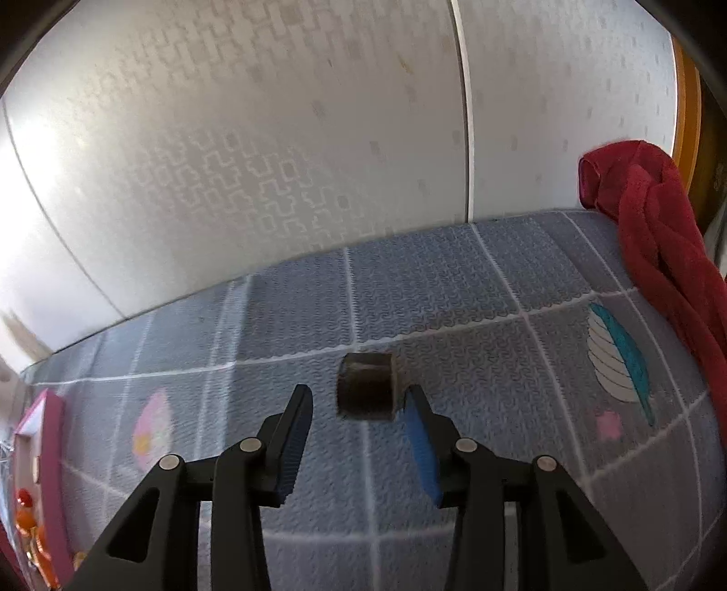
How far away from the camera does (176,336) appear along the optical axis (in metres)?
0.208

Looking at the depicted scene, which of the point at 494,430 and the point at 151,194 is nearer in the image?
the point at 494,430

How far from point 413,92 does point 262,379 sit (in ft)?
0.710

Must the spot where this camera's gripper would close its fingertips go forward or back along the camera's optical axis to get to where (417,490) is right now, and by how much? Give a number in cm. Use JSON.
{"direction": "back", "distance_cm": 2.1}

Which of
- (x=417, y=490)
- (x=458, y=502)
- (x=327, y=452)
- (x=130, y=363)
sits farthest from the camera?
(x=130, y=363)

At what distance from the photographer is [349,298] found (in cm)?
19.2

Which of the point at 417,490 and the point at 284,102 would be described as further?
the point at 284,102

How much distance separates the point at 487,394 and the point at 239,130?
22.5cm

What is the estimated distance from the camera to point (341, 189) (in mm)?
196

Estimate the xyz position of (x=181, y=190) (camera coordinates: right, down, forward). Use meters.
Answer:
(-0.138, -0.099, 0.171)

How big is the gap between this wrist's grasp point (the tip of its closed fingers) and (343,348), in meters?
0.043

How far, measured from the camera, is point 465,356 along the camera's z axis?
0.146 metres

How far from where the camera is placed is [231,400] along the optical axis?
0.158 meters

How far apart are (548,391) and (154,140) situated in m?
0.304

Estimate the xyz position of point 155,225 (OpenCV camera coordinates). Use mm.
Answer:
(-176, -80, 186)

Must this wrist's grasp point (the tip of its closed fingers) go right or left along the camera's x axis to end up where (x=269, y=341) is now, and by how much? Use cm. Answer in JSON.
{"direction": "left", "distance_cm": 6.1}

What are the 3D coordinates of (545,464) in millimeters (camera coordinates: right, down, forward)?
(55, 43, 60)

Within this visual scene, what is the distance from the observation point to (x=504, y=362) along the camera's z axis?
0.138m

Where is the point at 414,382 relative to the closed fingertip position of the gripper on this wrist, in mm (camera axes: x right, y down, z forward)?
(29, -2, 14)

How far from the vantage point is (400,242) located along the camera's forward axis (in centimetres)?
21.9

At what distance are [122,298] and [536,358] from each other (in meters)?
0.387

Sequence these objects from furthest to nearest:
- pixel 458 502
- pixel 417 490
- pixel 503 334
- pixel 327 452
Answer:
pixel 503 334, pixel 327 452, pixel 417 490, pixel 458 502

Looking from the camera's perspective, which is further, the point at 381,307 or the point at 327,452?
the point at 381,307

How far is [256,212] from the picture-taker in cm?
19.9

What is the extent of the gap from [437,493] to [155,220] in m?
0.264

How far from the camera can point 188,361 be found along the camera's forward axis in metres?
0.187

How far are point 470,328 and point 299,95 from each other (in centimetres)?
18.5
